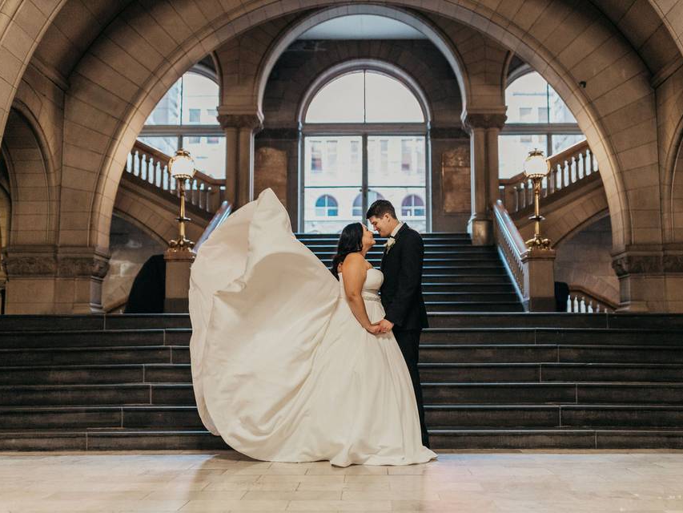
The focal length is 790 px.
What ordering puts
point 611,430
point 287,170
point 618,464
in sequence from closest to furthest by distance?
1. point 618,464
2. point 611,430
3. point 287,170

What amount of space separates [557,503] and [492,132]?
12.9 meters

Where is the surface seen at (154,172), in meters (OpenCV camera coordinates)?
(-3.88, -1.73, 16.49)

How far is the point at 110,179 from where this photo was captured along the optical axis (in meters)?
12.5

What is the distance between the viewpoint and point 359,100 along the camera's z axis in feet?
66.8

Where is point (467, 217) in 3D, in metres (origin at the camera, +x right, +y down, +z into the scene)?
(3.03, -0.94, 19.04)

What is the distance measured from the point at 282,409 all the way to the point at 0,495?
6.24ft

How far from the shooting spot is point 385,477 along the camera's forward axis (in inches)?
195

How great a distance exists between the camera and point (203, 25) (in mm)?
12313

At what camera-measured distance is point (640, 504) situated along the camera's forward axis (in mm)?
4110

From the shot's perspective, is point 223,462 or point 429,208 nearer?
point 223,462

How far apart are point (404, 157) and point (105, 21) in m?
9.84

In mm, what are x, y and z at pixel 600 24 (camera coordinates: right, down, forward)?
(3981, -3568, 12134)

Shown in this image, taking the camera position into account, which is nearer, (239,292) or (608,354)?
(239,292)

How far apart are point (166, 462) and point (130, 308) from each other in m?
6.70

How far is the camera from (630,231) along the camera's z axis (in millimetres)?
12281

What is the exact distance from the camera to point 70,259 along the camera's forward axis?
483 inches

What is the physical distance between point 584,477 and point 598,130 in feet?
27.9

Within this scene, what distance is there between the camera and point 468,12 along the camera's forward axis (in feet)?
40.0

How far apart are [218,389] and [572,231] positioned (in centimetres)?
1225

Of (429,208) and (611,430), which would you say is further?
(429,208)

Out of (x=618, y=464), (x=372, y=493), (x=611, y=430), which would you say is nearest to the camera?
(x=372, y=493)

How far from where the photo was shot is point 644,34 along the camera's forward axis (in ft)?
38.5
